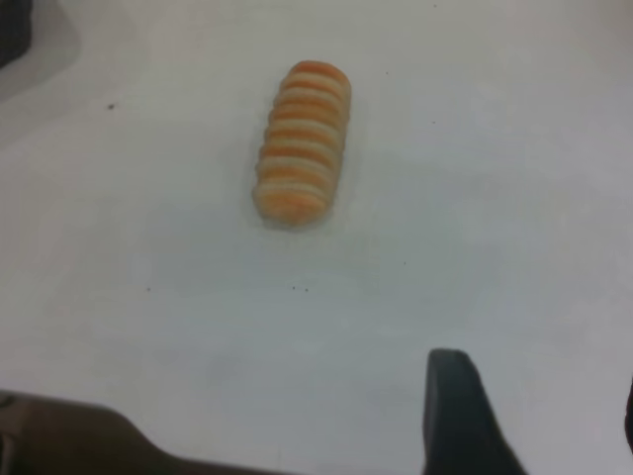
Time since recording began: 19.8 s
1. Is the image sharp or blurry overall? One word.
Blurry
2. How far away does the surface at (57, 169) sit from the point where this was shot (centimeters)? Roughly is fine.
49 centimetres.
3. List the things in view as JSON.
["ridged bread-like item", "white surface", "black gripper finger", "dark object at top left", "brown area at bottom left"]
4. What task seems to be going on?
Picking up the bread-like item
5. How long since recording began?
19.8 s
